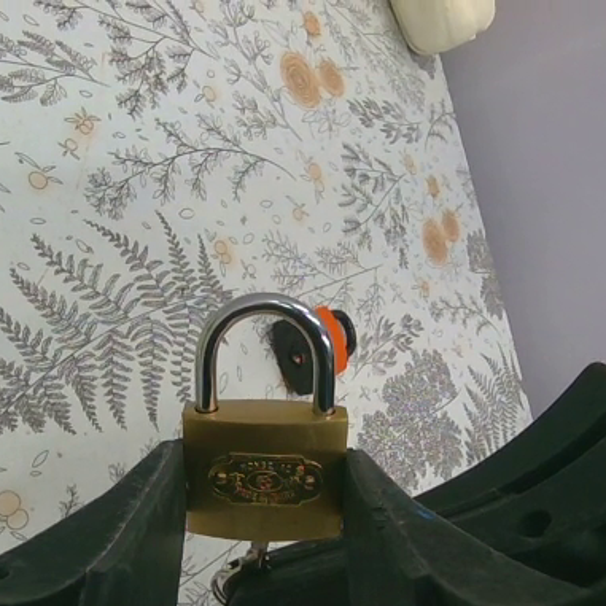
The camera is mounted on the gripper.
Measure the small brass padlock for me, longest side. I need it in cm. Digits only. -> 5.4
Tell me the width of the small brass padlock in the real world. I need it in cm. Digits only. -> 3.5
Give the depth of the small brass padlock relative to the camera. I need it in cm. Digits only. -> 13.6
